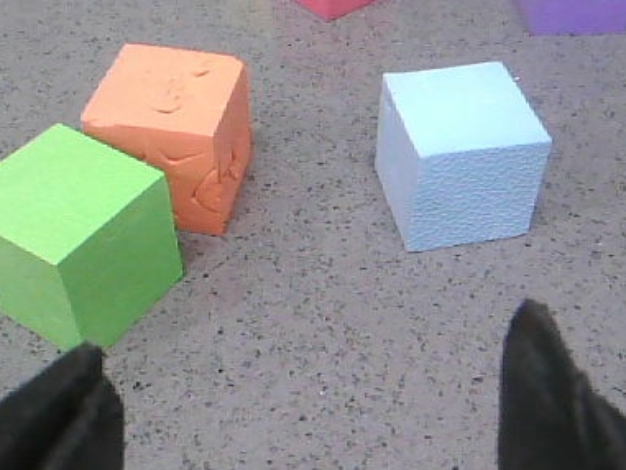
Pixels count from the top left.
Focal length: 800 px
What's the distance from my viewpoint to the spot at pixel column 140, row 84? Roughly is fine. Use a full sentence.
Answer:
In camera coordinates, the spot at pixel column 140, row 84 has a depth of 14in.
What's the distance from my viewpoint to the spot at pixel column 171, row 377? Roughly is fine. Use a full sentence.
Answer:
In camera coordinates, the spot at pixel column 171, row 377 has a depth of 13in.
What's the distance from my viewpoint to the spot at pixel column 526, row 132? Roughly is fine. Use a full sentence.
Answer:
In camera coordinates, the spot at pixel column 526, row 132 has a depth of 14in.
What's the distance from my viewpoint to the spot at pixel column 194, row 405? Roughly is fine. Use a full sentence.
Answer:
In camera coordinates, the spot at pixel column 194, row 405 has a depth of 13in.
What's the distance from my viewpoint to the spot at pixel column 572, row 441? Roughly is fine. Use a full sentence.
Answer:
In camera coordinates, the spot at pixel column 572, row 441 has a depth of 4in.
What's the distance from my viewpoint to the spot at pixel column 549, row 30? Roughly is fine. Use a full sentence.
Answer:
In camera coordinates, the spot at pixel column 549, row 30 has a depth of 20in.
